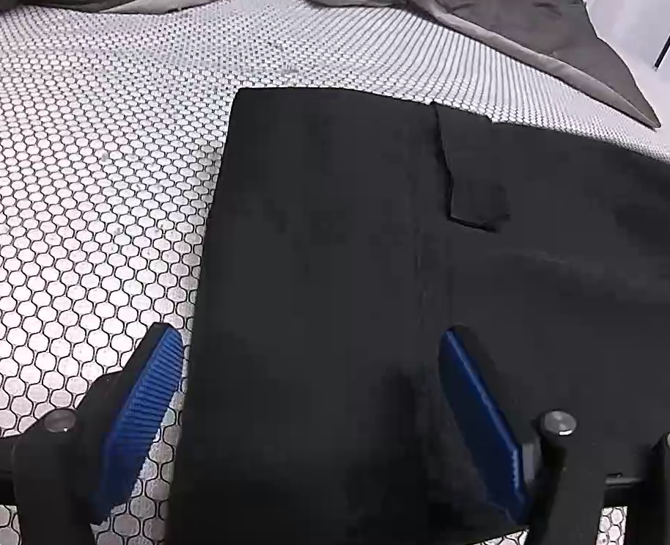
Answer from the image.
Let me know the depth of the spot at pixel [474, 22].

54.7 cm

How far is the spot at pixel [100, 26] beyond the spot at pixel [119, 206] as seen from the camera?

12.9 cm

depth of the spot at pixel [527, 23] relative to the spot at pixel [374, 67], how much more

15.8 cm

